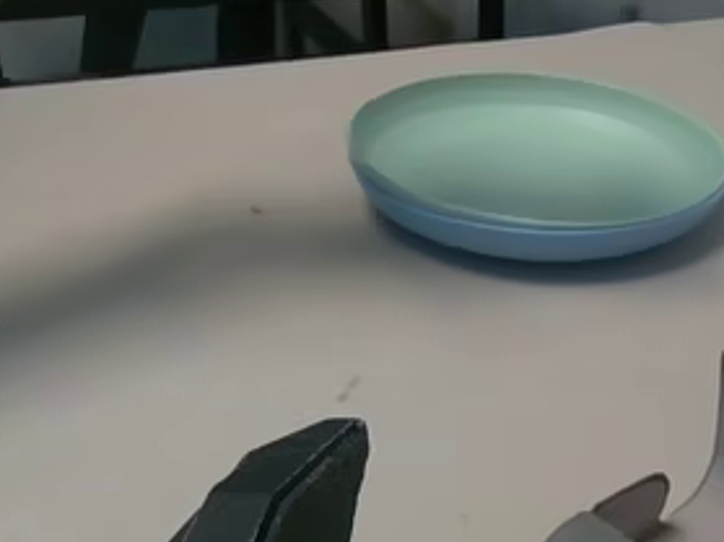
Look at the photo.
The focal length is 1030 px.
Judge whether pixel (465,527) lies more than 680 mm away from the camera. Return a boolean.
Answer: false
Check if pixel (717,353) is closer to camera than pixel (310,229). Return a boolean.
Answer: true
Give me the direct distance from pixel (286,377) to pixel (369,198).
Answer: 137 mm
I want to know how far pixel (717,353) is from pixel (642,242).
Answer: 73 mm
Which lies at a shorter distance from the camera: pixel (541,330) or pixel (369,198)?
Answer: pixel (541,330)
